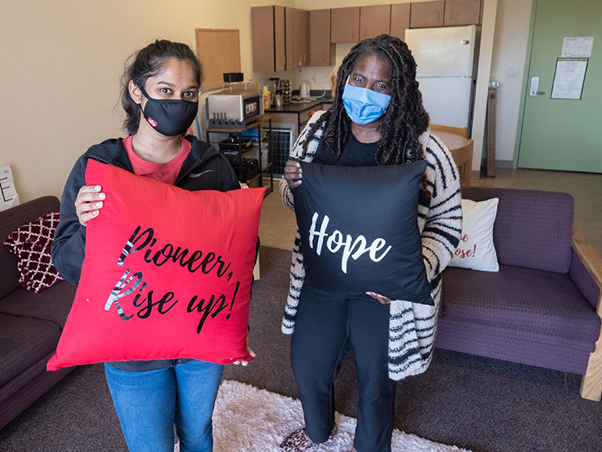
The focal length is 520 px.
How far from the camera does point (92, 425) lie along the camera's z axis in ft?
6.79

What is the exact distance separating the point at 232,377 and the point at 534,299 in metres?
1.39

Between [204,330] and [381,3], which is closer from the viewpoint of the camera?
[204,330]

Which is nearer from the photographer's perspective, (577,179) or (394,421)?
(394,421)

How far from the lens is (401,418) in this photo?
219cm

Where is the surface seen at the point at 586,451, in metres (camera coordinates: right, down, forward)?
(1.07, 0.85, 2.07)

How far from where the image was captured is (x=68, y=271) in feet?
3.97

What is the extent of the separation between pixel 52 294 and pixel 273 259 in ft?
5.60

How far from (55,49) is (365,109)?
2197mm

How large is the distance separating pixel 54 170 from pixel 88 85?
595 millimetres

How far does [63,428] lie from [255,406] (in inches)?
31.5

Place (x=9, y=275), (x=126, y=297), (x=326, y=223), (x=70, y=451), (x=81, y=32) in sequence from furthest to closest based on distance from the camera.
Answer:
(x=81, y=32) > (x=9, y=275) > (x=70, y=451) > (x=326, y=223) > (x=126, y=297)

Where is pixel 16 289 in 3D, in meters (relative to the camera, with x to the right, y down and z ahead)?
(-1.38, 0.31, 2.40)

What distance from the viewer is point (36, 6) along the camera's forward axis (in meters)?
2.69

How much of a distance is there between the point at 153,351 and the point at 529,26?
5982 millimetres

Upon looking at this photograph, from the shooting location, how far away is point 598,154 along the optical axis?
20.2ft

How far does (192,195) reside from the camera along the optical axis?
1149 mm

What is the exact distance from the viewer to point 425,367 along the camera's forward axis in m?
1.64

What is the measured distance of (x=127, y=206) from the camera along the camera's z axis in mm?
1068

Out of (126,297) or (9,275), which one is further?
(9,275)

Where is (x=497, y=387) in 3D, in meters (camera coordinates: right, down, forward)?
(0.88, 0.73, 2.44)

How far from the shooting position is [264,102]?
17.8 ft

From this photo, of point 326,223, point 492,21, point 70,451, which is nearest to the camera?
point 326,223
